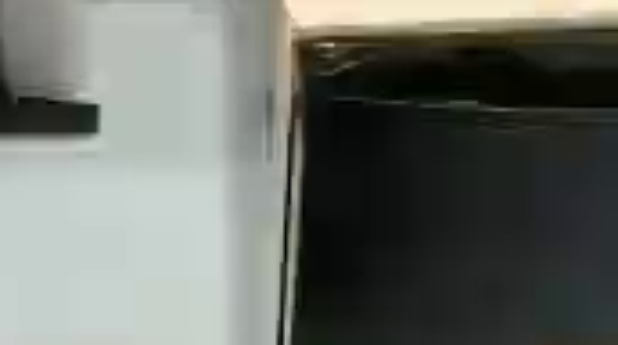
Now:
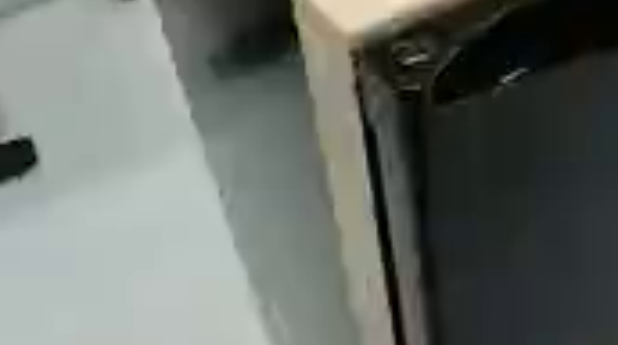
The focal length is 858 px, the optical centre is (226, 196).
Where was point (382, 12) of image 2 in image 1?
[325, 21]
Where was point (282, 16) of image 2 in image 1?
[272, 11]
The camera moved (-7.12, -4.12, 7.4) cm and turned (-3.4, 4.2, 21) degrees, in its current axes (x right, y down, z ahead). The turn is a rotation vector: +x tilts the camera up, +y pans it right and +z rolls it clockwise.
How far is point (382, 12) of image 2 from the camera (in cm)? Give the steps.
Same point in image 1: (325, 21)
Lens distortion: small
Corrected for the turn = (325, 21) rotated by (3.4, -4.2, -21) degrees = (185, -44)
Shift in x = 185 - 382 = -197 px
Pixels from centre = 185 - 226 = -41 px
Depth = (focal length · move right - pixels from centre · move ahead) / shift = (858 · (-7.12) - (-41) · 7.4) / (-197) = (-6108.96 - (-303.4)) / (-197) = -5805.56 / (-197) = 29.5 cm
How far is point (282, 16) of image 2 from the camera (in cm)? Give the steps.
Same point in image 1: (272, 11)
Lens distortion: small
Corrected for the turn = (272, 11) rotated by (3.4, -4.2, -21) degrees = (131, -35)
Shift in x = 131 - 282 = -151 px
Pixels from centre = 131 - 226 = -95 px
Depth = (focal length · move right - pixels from centre · move ahead) / shift = (858 · (-7.12) - (-95) · 7.4) / (-151) = (-6108.96 - (-703)) / (-151) = -5405.96 / (-151) = 35.8 cm
